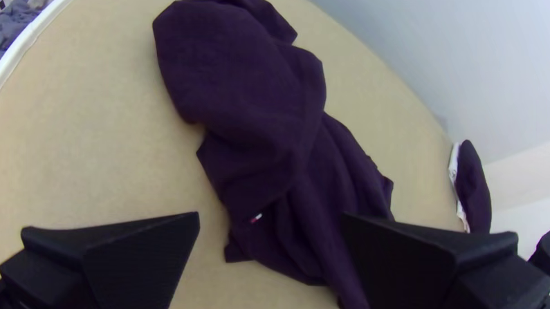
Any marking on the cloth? Yes, there is a small white and red mark on it.
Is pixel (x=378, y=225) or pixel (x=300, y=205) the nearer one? pixel (x=378, y=225)
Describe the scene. A crumpled dark purple cloth lies on a beige surface with a pale edge. Two black gripper jaws reach in from the bottom of the view. Another dark item with a white edge is at the right, near a pale wall.
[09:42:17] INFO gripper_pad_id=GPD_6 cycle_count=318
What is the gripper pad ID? The gripper pad ID is GPD_6.
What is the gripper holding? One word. Nothing
